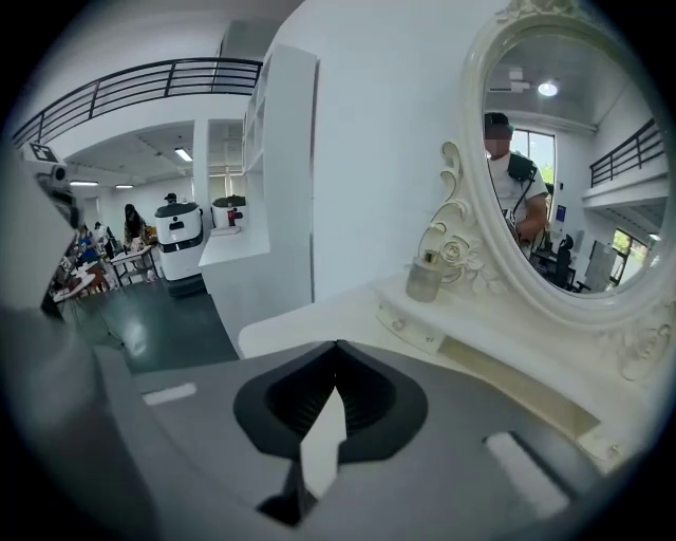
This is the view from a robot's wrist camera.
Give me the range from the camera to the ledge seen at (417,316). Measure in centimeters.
I'd say 31.0 cm.
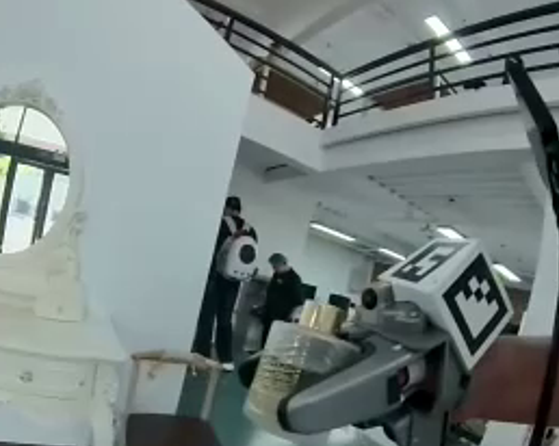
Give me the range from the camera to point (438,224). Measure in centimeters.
I'd say 557.8 cm.
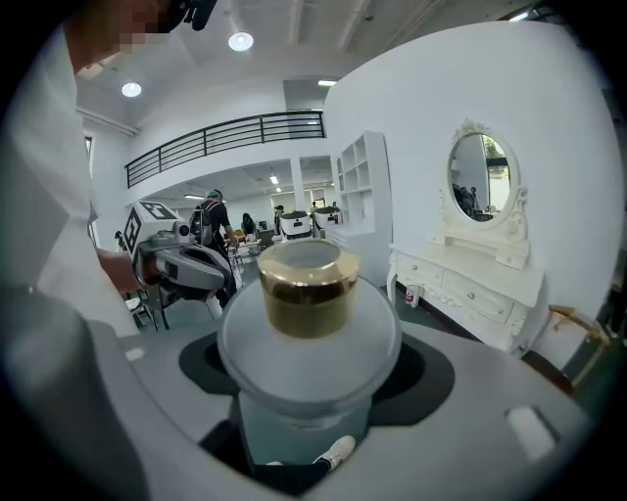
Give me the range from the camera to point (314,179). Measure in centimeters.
I'd say 536.8 cm.
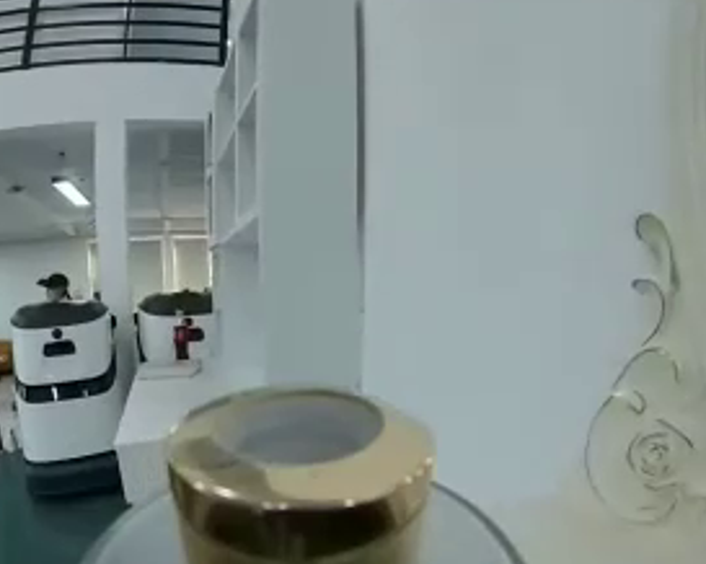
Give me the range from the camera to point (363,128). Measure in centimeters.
I'd say 108.9 cm.
